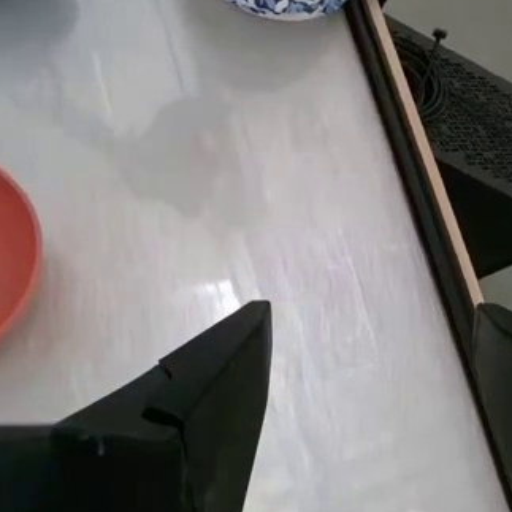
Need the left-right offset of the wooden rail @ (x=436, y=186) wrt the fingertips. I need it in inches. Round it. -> Right: 4 in.
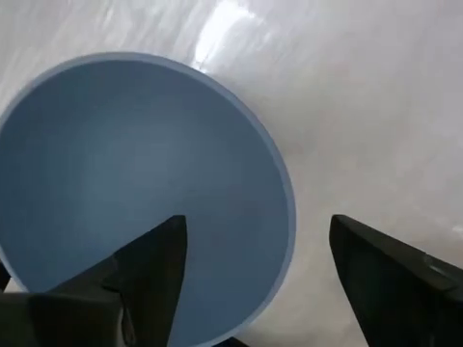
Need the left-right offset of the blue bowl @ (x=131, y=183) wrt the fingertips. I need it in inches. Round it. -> Left: 3 in.
